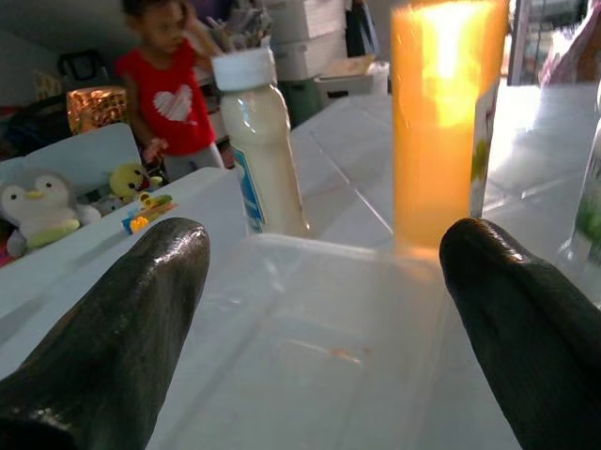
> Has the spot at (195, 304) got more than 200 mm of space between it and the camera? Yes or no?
no
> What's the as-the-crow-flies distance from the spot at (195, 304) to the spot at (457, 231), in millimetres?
67 mm
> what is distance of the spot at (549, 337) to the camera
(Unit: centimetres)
6.2 cm
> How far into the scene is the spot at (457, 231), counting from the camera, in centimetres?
9.4 cm
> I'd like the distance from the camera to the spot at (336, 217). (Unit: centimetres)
31.4 cm
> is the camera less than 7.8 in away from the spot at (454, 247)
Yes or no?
yes
